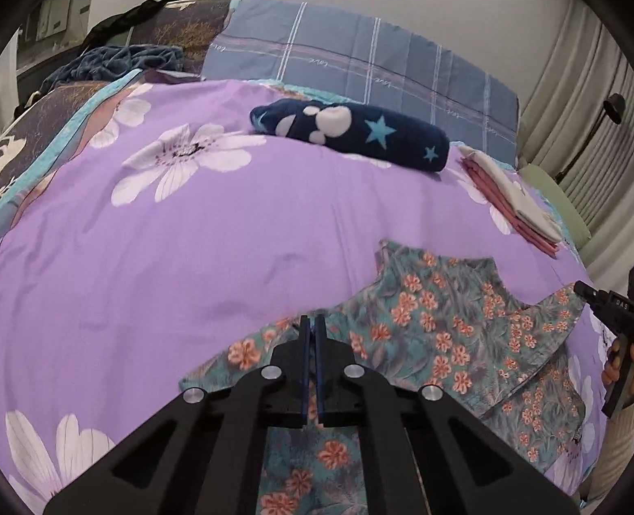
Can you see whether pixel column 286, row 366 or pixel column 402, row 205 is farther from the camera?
pixel column 402, row 205
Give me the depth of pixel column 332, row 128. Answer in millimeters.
388
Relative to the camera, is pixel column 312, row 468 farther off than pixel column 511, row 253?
no
